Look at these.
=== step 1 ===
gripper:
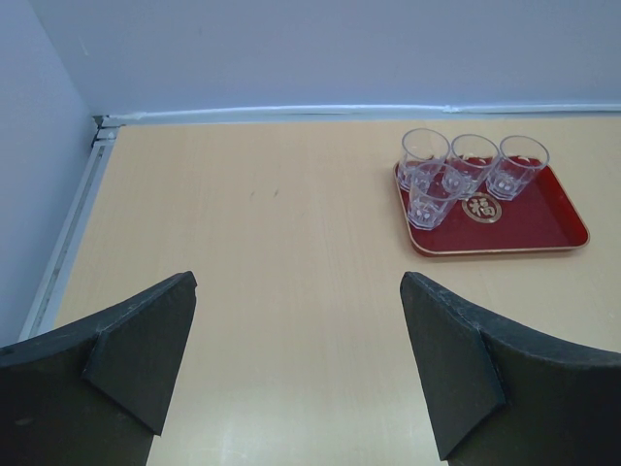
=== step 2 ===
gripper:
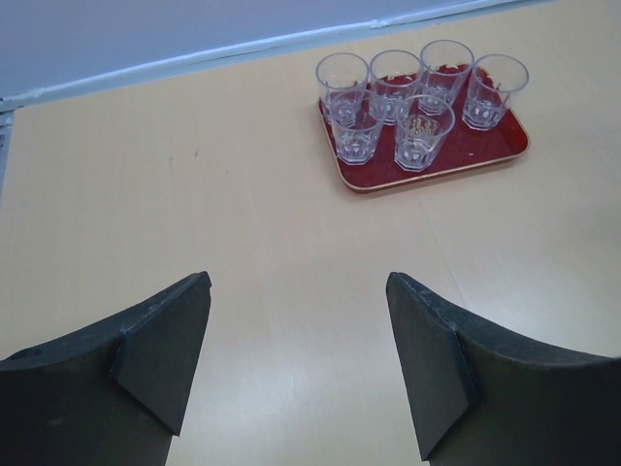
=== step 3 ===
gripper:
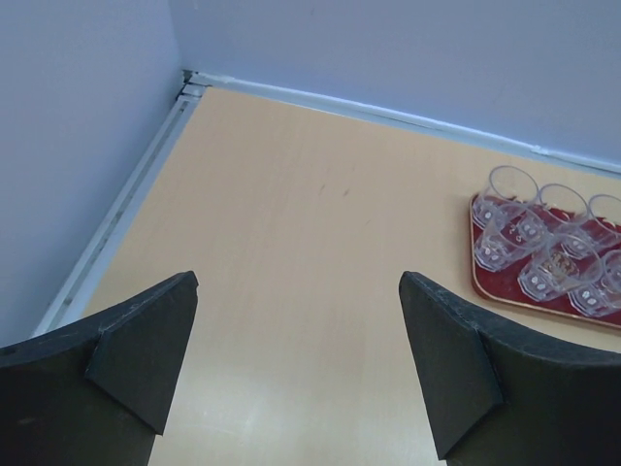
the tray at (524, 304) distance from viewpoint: 45.1 cm.
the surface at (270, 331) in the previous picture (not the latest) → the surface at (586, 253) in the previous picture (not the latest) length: 35.0 cm.
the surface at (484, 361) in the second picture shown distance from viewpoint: 6.8 cm.
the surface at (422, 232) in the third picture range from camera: 50.3 cm.
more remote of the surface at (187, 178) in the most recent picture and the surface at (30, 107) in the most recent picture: The surface at (187, 178) in the most recent picture.
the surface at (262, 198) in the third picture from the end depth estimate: 53.0 cm.
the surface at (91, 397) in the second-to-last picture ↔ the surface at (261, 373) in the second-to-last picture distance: 31.4 cm.
